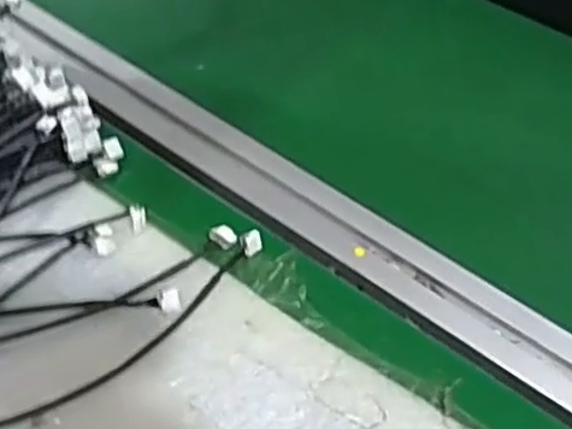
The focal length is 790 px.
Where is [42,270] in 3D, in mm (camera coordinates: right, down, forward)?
(-143, 33, 466)

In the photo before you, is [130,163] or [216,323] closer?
[216,323]

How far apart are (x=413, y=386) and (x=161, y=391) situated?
133mm

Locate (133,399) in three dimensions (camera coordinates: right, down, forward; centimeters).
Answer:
(-8.1, 9.8, 42.2)

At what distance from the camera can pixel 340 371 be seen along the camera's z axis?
1.373ft

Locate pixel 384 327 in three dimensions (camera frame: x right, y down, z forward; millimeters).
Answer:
(56, 63, 445)

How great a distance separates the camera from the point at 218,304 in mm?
450

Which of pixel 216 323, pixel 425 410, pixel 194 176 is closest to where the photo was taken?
pixel 425 410

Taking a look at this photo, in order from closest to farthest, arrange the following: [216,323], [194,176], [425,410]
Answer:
[425,410] < [216,323] < [194,176]

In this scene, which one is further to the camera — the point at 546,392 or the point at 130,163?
the point at 130,163

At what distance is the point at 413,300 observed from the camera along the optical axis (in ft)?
1.486

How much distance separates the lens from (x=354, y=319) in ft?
1.472

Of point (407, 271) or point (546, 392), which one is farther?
point (407, 271)

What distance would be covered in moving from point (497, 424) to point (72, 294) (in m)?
0.243

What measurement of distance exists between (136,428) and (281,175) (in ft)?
0.596

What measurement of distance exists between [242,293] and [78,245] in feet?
0.341

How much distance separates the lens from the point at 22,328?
445mm

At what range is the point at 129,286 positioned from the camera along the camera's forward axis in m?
0.458

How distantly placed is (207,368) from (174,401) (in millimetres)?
25

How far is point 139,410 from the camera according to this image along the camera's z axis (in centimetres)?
41.7

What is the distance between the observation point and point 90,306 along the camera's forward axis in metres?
0.448

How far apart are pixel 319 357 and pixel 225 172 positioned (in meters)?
0.147

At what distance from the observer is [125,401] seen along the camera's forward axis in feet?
1.381
